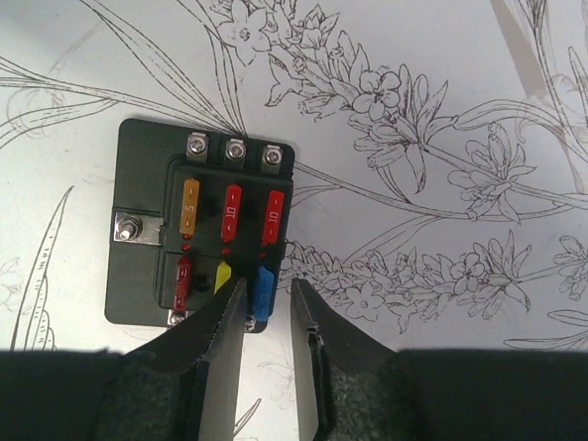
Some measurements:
the yellow fuse near (192, 185) left/right from fingers - Left: 0.024 m.
side shift to align with the fuse box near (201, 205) - Left: 0.022 m.
the small blue fuse near (263, 289) camera depth - 0.153 m.
the fuse box axial distance ahead of gripper - 0.023 m.
